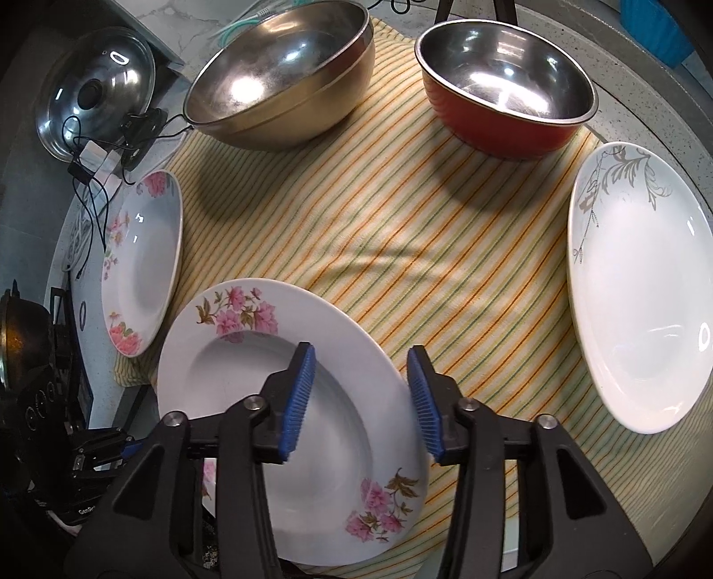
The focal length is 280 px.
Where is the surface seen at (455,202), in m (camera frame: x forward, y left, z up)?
(0.143, -0.054, 0.045)

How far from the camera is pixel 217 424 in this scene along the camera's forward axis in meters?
0.067

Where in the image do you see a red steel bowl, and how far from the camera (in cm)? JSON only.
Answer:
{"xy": [508, 93], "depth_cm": 13.1}

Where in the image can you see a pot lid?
(93, 93)

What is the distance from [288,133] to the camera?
0.146 meters

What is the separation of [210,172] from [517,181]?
0.246 metres

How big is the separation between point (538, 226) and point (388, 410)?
125 millimetres

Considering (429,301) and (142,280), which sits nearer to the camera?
(429,301)

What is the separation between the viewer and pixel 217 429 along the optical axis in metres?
0.065

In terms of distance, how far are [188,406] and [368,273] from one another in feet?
0.518

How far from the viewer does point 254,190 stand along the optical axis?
18.9 centimetres

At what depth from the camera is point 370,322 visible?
0.479ft

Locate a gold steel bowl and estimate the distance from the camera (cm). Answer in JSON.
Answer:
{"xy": [280, 75], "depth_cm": 17.1}

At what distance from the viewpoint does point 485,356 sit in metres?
0.126

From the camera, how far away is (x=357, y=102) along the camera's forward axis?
0.505 feet

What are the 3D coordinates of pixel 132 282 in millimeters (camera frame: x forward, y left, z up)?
(224, 247, 0)

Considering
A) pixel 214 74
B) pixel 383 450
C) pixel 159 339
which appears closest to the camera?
pixel 383 450

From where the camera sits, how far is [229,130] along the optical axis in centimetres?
12.8

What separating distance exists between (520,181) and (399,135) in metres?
0.083

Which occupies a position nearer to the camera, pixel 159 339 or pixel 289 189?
pixel 289 189
